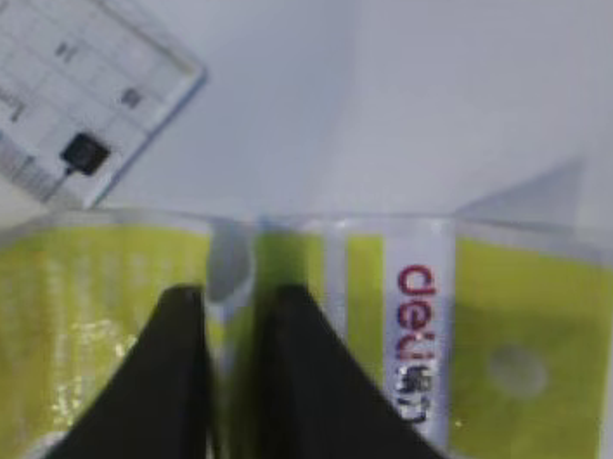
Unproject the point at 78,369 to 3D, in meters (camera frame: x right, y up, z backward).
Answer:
(-0.031, -0.019, -0.118)

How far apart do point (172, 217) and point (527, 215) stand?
0.05 metres

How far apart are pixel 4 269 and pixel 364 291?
0.158ft

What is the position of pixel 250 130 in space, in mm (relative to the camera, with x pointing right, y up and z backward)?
(-7, 13, -110)

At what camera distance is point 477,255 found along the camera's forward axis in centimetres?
11.4

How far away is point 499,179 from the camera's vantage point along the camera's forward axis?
0.11 m

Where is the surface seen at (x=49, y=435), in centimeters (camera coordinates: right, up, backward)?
(-3.6, -2.9, -12.1)

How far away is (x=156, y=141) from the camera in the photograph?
11.1 cm

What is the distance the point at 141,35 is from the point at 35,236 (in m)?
0.03

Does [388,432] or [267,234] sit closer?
[388,432]

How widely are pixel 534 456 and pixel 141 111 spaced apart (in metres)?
0.07

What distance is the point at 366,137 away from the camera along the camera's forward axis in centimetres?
11.0

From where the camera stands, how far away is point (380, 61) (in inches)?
4.14

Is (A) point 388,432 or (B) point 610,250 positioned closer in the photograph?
(A) point 388,432

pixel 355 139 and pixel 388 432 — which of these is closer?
pixel 388 432

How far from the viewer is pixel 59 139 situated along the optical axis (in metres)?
0.11

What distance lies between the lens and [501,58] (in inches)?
4.10

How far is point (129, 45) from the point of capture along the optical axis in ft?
0.34

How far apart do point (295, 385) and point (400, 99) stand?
0.125 ft

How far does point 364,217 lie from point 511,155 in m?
0.02

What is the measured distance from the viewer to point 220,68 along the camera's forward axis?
106 millimetres
